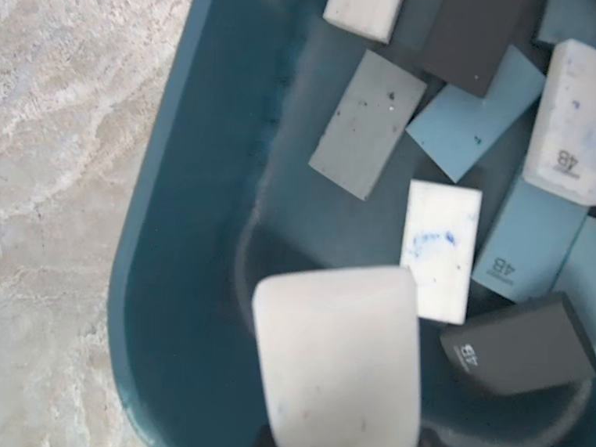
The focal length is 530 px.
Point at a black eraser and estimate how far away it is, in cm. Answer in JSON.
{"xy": [524, 347], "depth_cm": 17.0}
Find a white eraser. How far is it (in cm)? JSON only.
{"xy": [571, 148], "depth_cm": 16.2}
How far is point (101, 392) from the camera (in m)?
0.223
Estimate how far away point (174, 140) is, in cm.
14.4
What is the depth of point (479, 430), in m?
0.190
